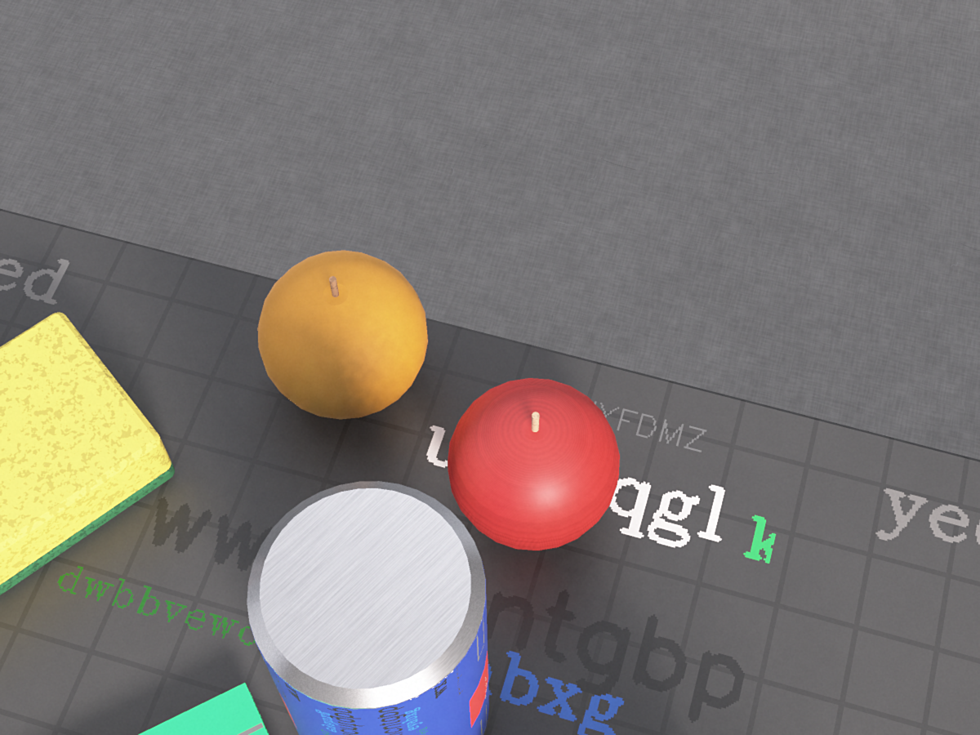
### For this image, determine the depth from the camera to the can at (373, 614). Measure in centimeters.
40.0

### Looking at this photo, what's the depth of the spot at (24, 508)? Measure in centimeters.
51.5

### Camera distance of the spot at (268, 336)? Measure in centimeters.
53.1

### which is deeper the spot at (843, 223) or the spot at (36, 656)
spot at (843, 223)

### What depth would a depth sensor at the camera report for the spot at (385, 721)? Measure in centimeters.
40.5

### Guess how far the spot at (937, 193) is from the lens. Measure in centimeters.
155.3

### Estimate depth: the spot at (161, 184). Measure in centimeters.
156.6

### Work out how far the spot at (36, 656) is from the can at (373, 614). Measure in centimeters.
18.0

